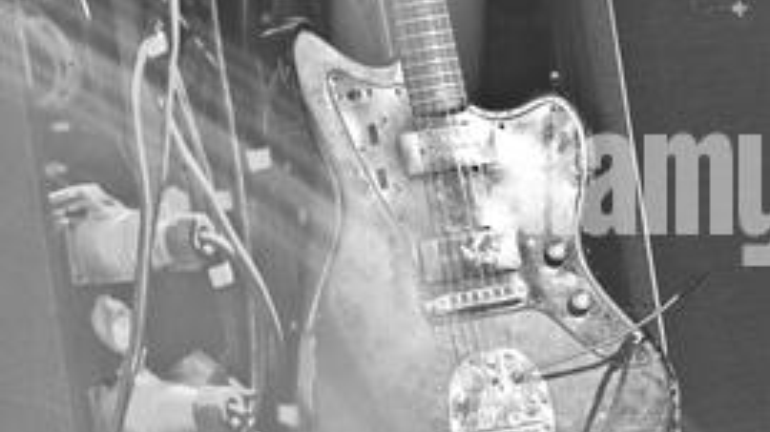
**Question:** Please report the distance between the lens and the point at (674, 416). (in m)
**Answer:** Estimated at 2.476 m.

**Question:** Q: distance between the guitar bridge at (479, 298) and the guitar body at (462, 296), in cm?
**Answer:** Estimated: 1.7 cm.

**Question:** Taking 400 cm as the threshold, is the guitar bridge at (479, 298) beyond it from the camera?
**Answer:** No

